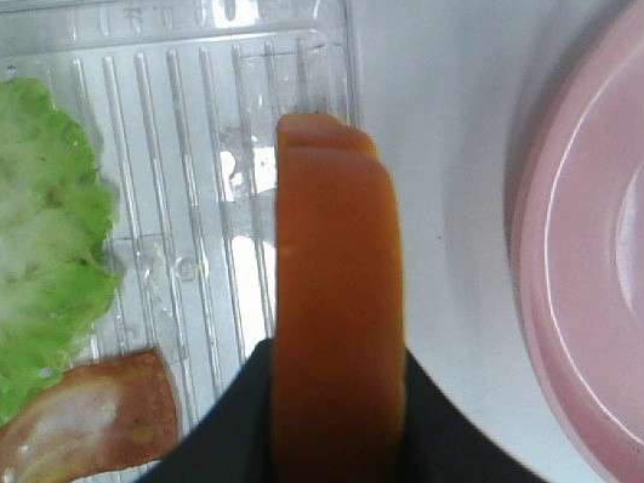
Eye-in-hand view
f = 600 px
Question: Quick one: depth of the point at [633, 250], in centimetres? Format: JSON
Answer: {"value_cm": 21.2}

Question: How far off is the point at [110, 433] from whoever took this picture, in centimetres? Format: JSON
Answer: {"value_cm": 22.8}

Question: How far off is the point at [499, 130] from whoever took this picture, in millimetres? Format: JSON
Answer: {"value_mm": 208}

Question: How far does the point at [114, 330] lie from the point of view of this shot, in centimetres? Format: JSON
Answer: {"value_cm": 22.5}

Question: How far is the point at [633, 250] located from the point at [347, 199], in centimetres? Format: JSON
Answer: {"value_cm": 16.5}

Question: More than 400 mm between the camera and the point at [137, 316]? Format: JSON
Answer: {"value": false}

